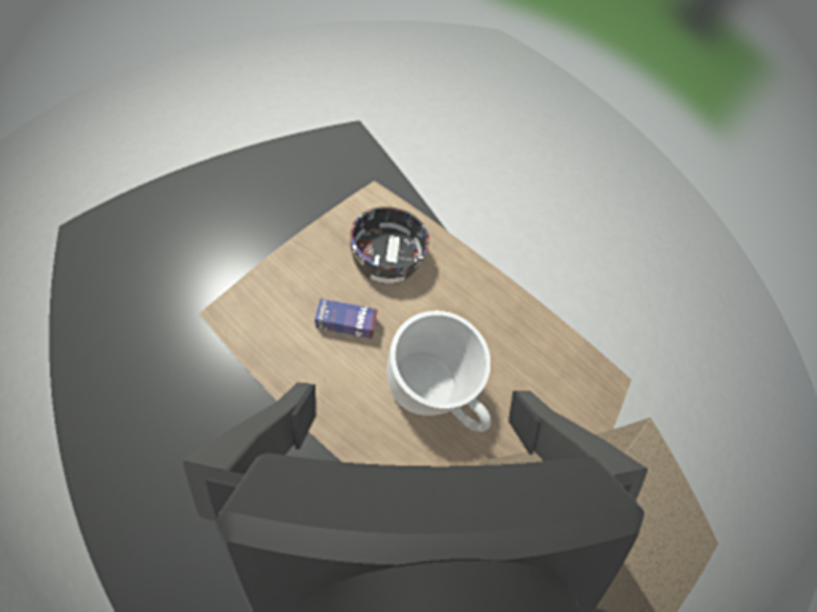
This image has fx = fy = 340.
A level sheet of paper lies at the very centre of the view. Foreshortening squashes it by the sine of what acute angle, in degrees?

~60°

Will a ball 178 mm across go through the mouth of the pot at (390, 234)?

no

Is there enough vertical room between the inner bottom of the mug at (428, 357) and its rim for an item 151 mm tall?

no

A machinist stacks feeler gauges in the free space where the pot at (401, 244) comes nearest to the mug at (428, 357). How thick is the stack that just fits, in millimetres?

~86 mm

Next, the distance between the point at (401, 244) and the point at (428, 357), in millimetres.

~169 mm

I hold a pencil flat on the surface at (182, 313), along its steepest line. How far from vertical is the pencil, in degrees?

~90°

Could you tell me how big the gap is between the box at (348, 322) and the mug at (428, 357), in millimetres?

~34 mm

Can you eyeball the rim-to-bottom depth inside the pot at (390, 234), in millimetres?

~36 mm

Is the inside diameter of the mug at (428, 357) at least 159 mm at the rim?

no

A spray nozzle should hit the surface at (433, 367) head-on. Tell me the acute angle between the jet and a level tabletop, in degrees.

~89°

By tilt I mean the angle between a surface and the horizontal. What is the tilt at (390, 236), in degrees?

~1°

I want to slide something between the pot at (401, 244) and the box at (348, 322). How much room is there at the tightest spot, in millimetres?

~50 mm

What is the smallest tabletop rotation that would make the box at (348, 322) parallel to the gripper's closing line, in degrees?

~5°

